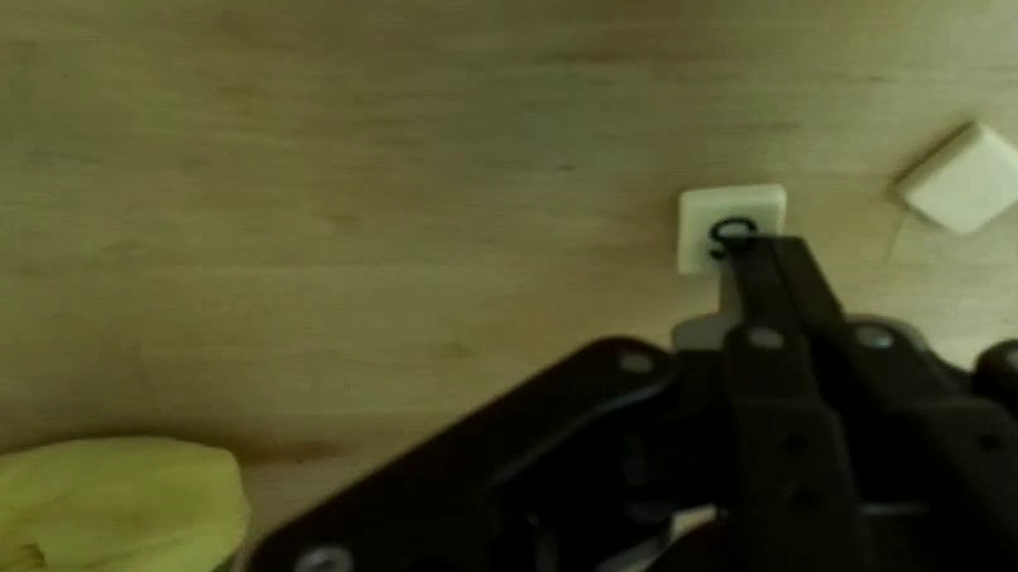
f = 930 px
Side to side, the width of the plain block is about two centimetres.
A string stretched from the table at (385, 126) to the plain block at (971, 178) would measure ten centimetres.
